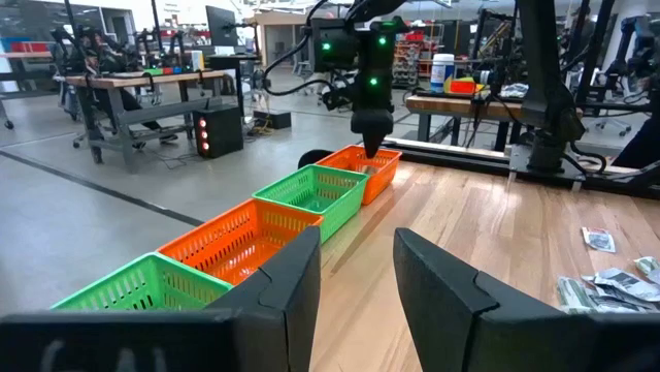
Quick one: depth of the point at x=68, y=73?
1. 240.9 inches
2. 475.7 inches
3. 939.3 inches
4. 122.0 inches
4
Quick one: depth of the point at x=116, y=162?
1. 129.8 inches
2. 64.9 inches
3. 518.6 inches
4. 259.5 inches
1
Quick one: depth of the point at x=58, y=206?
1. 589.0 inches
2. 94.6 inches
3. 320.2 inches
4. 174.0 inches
2
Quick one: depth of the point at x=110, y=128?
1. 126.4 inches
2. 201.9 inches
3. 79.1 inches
1
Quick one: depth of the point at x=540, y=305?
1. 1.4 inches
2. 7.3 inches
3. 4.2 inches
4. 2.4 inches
4
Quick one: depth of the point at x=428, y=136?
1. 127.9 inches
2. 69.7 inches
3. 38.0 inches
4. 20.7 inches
2
